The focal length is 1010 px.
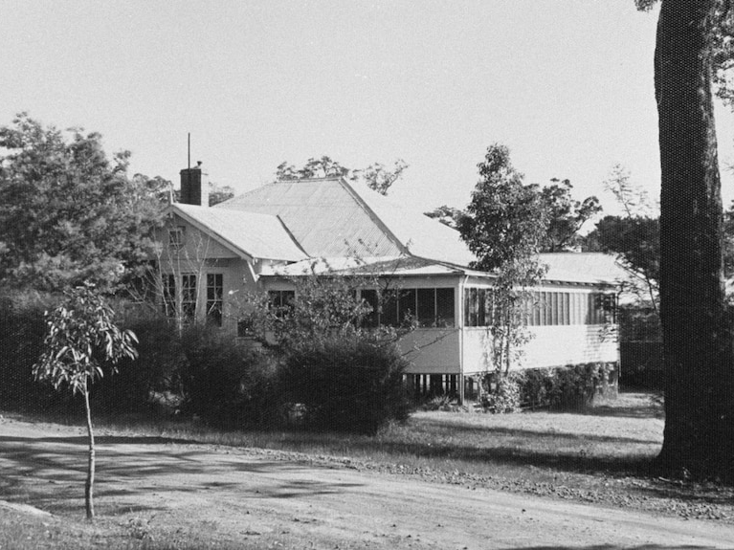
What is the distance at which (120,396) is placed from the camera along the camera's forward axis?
21.9 meters

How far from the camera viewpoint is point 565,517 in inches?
468

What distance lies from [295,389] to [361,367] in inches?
61.1

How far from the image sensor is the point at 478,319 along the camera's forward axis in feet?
93.1

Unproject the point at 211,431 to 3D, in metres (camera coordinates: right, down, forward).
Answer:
(-3.03, 3.05, 19.51)

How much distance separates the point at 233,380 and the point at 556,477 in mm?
8148

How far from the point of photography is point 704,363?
643 inches

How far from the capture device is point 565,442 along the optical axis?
67.0 feet

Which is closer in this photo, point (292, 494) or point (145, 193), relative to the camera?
point (292, 494)

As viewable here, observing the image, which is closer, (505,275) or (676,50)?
(676,50)

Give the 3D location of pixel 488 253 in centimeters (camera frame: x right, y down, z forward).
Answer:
(340, -62, 2824)

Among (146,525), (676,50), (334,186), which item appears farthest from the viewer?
(334,186)

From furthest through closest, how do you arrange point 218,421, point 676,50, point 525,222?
point 525,222
point 218,421
point 676,50

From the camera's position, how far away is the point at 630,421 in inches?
1108

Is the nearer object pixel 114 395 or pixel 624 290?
pixel 114 395

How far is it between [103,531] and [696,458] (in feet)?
33.2

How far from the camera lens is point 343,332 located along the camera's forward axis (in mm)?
22057

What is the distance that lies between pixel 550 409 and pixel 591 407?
2496 millimetres

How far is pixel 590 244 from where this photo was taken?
233 feet

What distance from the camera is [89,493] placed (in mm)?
10601

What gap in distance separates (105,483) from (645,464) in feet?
29.4

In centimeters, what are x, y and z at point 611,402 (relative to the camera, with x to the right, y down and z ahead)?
(853, 445, 3534)

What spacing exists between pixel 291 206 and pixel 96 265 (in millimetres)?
8833
